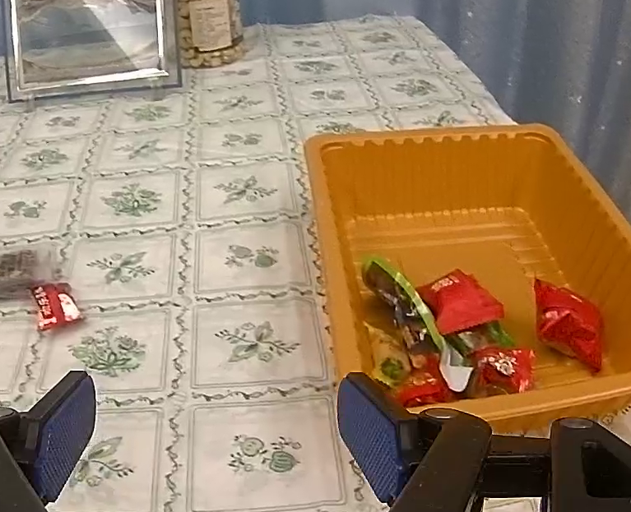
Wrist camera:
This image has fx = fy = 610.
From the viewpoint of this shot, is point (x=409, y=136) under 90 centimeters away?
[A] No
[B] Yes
B
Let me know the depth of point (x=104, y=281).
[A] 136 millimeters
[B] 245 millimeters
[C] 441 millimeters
C
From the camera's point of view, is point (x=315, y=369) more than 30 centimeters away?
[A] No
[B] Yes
B
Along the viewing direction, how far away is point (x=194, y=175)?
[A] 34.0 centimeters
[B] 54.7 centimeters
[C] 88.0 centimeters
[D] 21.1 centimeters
B
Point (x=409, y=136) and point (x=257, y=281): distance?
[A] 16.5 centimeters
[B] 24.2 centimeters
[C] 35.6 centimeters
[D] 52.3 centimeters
A
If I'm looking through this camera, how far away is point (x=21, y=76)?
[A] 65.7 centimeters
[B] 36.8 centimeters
A
